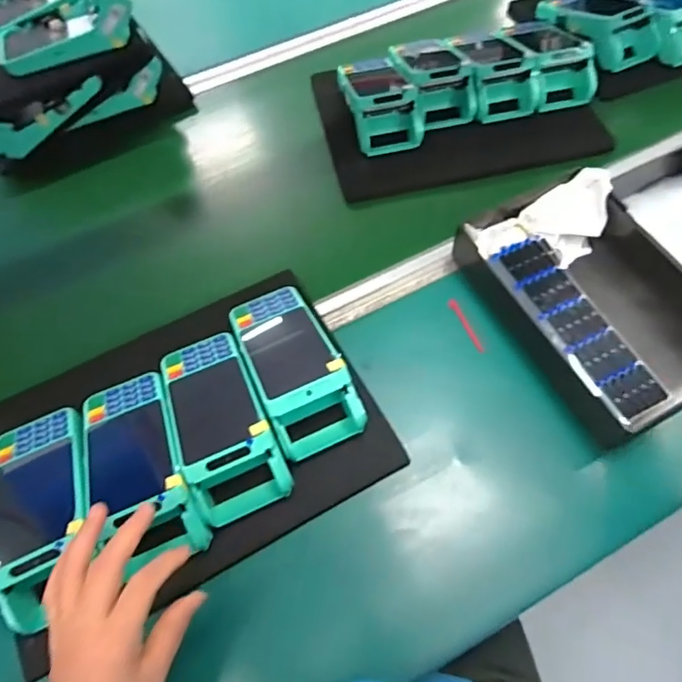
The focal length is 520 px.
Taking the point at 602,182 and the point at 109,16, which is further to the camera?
the point at 109,16

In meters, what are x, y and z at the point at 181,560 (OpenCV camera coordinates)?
(-0.107, 0.147, 0.345)

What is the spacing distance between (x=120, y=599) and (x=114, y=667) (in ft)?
0.117

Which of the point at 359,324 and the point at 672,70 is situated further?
the point at 672,70

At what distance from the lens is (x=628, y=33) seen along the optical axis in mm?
697

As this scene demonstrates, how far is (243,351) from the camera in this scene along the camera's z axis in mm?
483

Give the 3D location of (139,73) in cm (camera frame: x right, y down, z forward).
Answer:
(-26.0, -34.6, 66.4)

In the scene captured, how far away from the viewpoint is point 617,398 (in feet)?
1.494

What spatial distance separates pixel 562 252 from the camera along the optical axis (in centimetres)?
54.1

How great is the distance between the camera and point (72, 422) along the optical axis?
18.25 inches

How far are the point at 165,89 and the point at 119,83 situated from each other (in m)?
0.066

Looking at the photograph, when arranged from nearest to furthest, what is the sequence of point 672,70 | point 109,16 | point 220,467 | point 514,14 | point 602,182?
1. point 220,467
2. point 602,182
3. point 109,16
4. point 672,70
5. point 514,14

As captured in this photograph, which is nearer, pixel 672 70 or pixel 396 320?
pixel 396 320

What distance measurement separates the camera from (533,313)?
0.495m

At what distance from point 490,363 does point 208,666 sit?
0.362 meters

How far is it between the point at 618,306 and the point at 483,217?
0.171 m

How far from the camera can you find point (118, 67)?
2.124 ft

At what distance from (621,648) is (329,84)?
911mm

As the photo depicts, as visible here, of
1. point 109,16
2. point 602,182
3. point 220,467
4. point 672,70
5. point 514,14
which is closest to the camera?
point 220,467

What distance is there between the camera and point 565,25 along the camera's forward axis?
0.714m

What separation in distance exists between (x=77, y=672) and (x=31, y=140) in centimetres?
59.9

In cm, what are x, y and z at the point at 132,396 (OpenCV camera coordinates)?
(-19.2, 5.1, 47.3)

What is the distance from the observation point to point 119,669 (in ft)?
0.993
